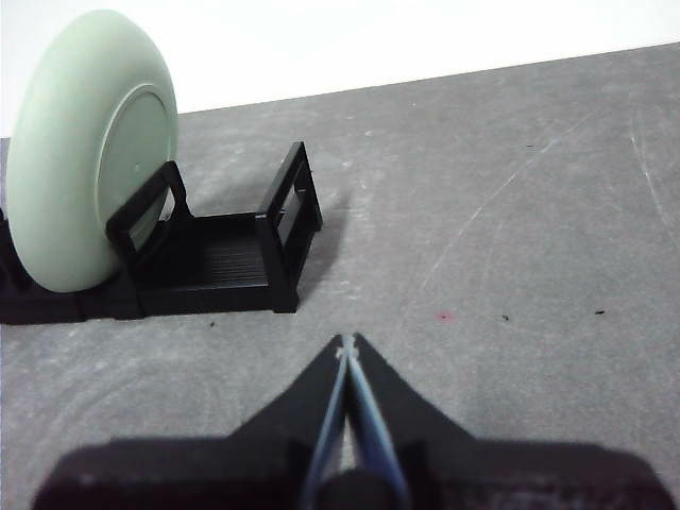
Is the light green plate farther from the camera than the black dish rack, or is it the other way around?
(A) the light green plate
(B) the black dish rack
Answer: B
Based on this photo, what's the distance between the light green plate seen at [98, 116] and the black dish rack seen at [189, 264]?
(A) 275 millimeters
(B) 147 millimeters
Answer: B
